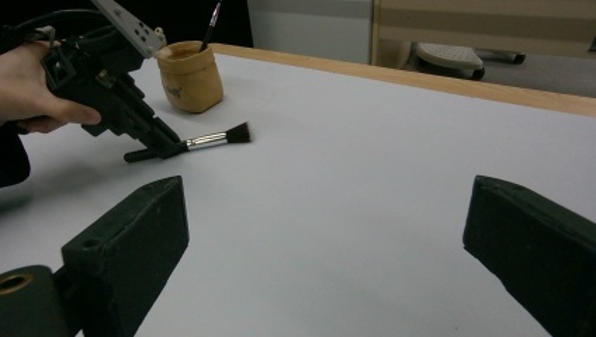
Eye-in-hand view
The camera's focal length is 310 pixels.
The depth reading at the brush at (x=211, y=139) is 0.355 m.
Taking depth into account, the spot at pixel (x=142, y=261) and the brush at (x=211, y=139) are 0.298 m apart.
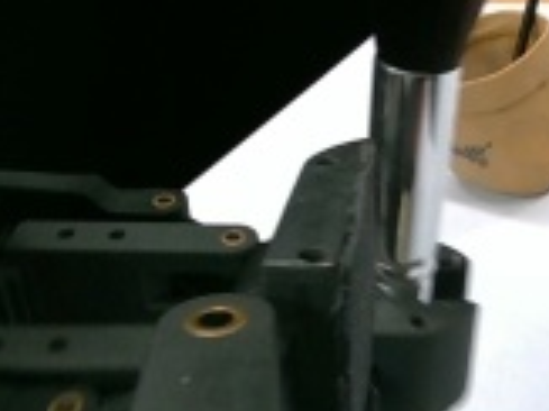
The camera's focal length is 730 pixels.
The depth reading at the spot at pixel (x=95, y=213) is 0.168 m.
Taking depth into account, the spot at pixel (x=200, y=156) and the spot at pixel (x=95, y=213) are 1.149 m apart.
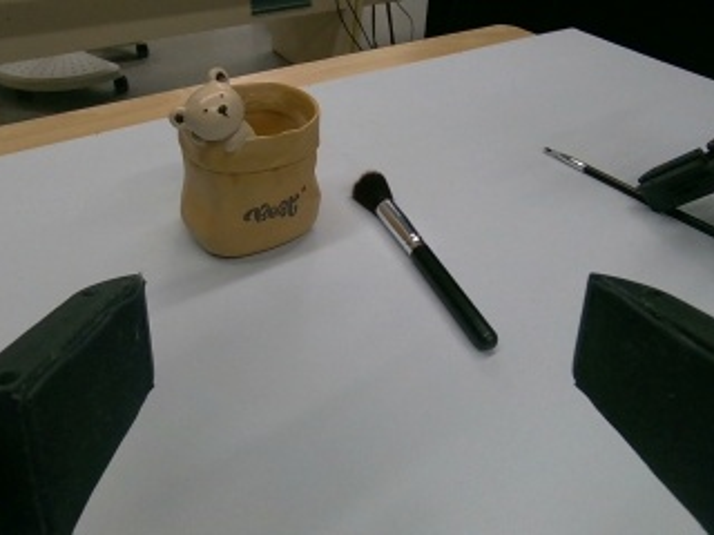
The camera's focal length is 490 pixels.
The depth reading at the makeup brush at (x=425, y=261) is 0.284 m.
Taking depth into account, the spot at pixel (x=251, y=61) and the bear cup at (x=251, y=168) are 1.986 m apart.
